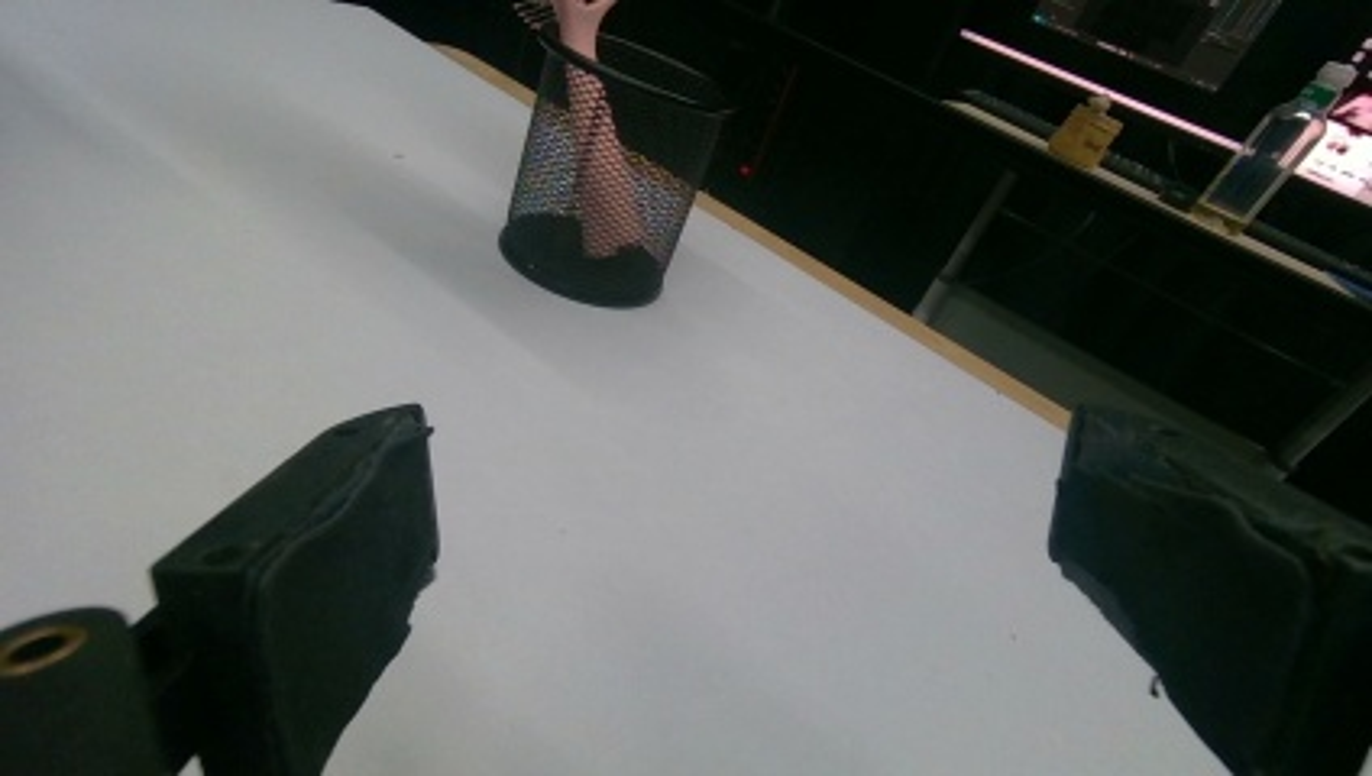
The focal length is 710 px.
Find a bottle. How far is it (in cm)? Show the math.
Position in the image: (1289, 134)
Endpoints: (1256, 126), (1299, 162)
Size in pixels = √((1299 - 1256)² + (162 - 126)²) = 56 px
Real size ≈ 7.9 cm
Depth = focal length · real size / size in pixels = 710 · 7.9 / 56 = 100.2 cm
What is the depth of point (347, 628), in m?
0.069
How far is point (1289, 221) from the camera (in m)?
1.318
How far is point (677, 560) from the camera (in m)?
0.213
